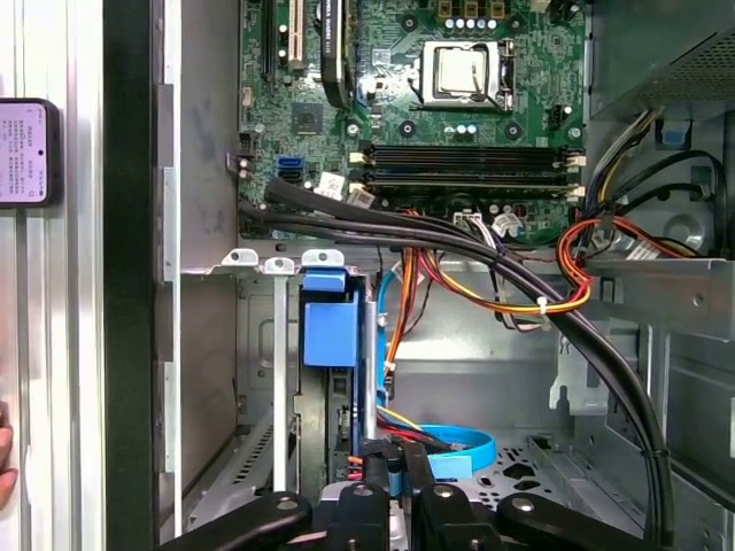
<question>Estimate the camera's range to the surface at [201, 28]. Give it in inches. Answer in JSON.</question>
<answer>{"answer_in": 10.1}</answer>
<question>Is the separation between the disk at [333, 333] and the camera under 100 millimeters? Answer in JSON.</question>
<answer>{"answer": false}</answer>
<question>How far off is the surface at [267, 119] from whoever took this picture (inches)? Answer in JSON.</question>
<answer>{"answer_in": 12.6}</answer>
